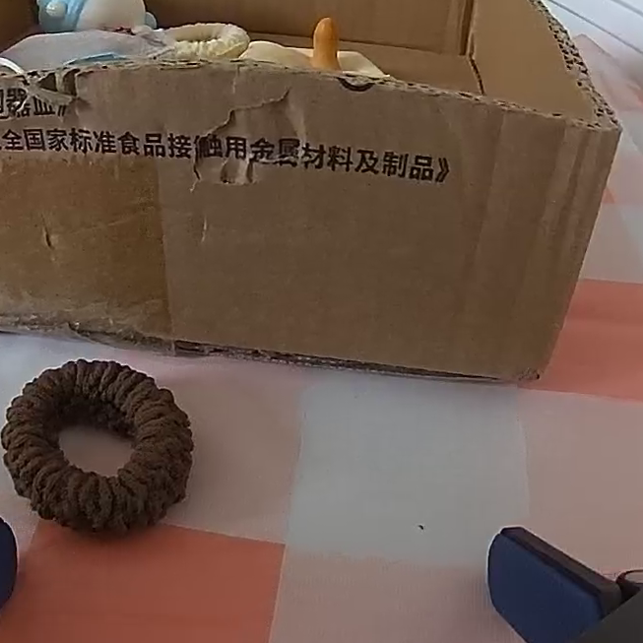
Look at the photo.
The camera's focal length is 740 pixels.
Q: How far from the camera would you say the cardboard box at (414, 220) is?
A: About 0.154 m from the camera.
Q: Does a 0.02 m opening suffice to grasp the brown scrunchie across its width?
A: nope
